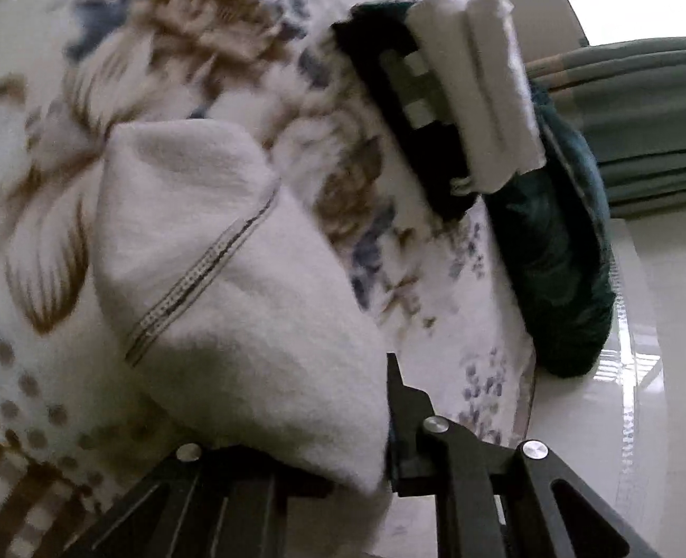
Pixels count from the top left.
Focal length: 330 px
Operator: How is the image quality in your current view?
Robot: Somewhat dim, soft and grainy
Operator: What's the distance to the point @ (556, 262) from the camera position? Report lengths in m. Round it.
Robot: 0.59 m
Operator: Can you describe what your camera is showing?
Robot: A black gripper is at a folded or bunched piece of white fabric with a dark seam line on a floral-patterned bedspread, with more folded fabric items and a curtain in the background.
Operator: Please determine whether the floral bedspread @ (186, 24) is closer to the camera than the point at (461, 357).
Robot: yes
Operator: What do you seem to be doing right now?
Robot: Handling or folding clothes
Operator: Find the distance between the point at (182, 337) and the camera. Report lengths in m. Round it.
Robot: 0.06 m
